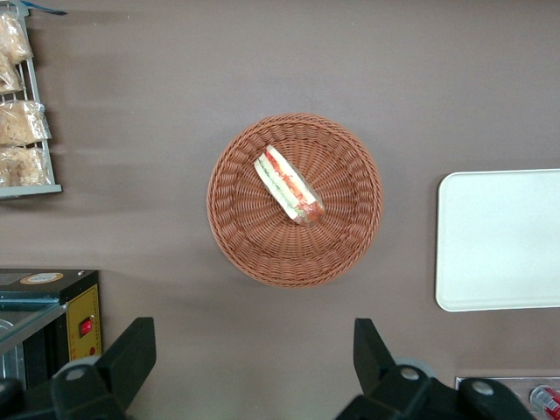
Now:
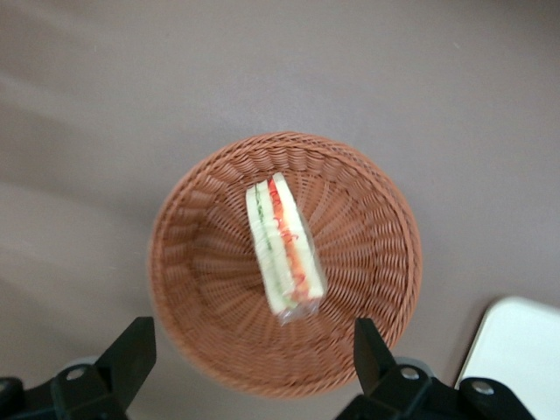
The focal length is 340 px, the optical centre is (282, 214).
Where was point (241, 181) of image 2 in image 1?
[249, 159]
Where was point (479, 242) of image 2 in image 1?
[417, 144]
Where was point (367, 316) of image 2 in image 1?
[358, 216]
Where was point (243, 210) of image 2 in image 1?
[256, 176]
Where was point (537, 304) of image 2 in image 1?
[472, 171]
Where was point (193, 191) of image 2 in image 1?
[222, 174]
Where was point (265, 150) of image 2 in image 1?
[256, 134]
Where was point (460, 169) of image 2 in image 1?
[386, 100]
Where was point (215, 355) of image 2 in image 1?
[271, 272]
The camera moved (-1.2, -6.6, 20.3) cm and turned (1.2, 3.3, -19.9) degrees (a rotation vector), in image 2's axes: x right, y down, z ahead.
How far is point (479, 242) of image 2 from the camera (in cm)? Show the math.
Same point in image 1: (417, 144)
Lens distortion: small
Without the rotation = (417, 144) rotated by (-1.2, -3.3, 19.9) degrees = (409, 198)
Shift in x = 409 − 479 = -70 px
Pixels from centre = 409 − 282 = 127 px
Depth = (focal length × move right − pixels from centre × move ahead) ÷ shift = (340 × (-1.2) − 127 × 20.3) ÷ (-70) = (-408 − 2578.1) ÷ (-70) = -2986.1 ÷ (-70) = 42.7 cm
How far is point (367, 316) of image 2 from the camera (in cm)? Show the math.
Same point in image 1: (358, 216)
Lens distortion: small
Without the rotation = (358, 216) rotated by (-1.2, -3.3, 19.9) degrees = (332, 245)
Shift in y = 245 − 316 = -71 px
Pixels from centre = 245 − 214 = 31 px
Depth = (focal length × move down − pixels from centre × move ahead) ÷ shift = (340 × (-6.6) − 31 × 20.3) ÷ (-71) = (-2244 − 629.3) ÷ (-71) = -2873.3 ÷ (-71) = 40.5 cm
